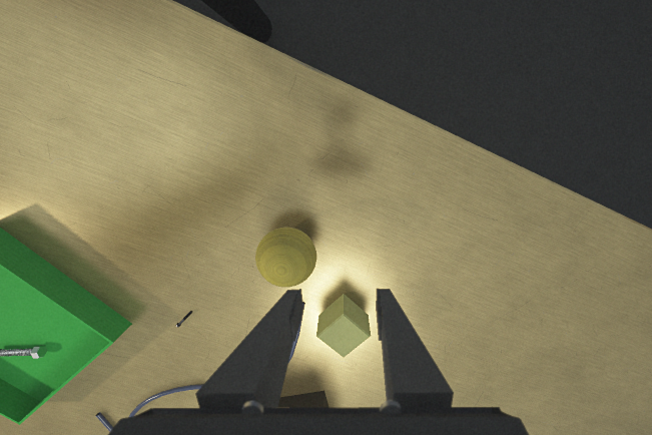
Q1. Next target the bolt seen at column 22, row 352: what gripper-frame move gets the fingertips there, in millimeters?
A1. 363 left, 165 down and 147 forward

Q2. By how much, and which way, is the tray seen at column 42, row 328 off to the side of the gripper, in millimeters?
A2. 341 left

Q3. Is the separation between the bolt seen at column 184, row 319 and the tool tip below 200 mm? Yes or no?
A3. No.

